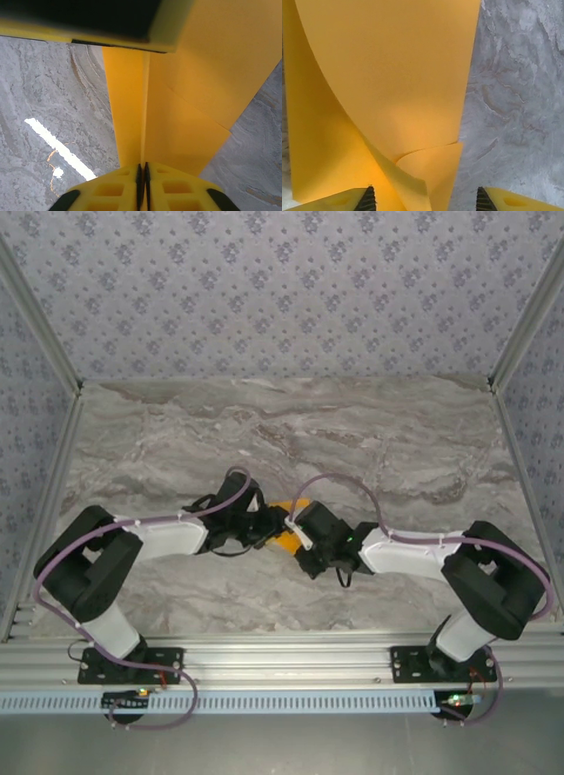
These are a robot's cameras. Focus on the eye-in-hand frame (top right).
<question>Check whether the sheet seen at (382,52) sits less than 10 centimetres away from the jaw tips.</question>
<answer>yes</answer>
